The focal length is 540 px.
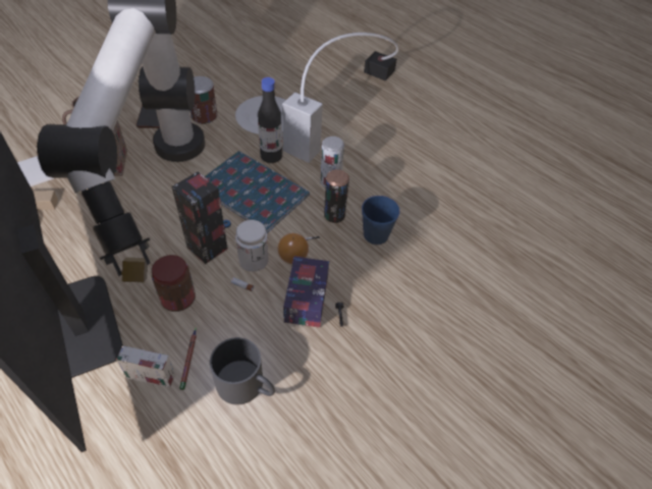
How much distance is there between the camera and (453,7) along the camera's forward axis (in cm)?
197.8

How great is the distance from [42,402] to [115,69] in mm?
636

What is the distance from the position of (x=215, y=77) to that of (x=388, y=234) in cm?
79.6

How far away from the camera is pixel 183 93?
1.254m

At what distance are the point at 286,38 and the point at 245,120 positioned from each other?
0.463 meters

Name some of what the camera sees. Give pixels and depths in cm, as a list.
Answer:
- block (134, 270): 105.7 cm
- marker (187, 361): 104.1 cm
- jar (173, 282): 104.1 cm
- box (146, 366): 95.8 cm

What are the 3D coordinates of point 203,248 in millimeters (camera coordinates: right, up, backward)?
(-265, -8, -1156)

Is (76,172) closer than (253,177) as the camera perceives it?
Yes

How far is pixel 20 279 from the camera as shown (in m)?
0.799

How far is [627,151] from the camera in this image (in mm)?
1511

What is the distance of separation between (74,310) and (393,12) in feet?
4.969

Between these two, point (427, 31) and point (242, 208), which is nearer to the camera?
point (242, 208)

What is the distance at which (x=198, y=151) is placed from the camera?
1405mm

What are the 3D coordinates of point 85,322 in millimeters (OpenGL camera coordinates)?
(-480, -155, -1068)

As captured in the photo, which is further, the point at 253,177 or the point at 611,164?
the point at 611,164

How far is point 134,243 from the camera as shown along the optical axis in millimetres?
1046

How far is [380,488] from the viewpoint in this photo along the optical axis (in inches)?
36.29

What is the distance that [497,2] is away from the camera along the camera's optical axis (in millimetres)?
2017
